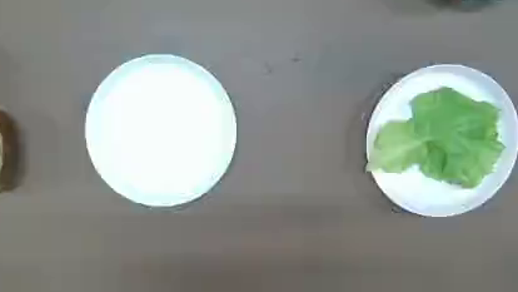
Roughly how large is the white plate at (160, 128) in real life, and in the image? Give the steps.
Actual size ≈ 18.4 cm
Edge pixels: (107, 77), (214, 184)
Apparent size = √((214 - 107)² + (184 - 77)²) = 151 px
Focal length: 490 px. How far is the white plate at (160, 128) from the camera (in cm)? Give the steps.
Distance = focal length · actual size / apparent size = 490 · 18.4 / 151 = 59.7 cm
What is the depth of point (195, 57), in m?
0.595
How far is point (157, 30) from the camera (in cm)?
59.2
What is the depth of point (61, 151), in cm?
61.7
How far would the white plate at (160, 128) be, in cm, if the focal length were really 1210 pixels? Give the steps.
Distance = focal length · actual size / apparent size = 1210 · 18.4 / 151 = 147.4 cm
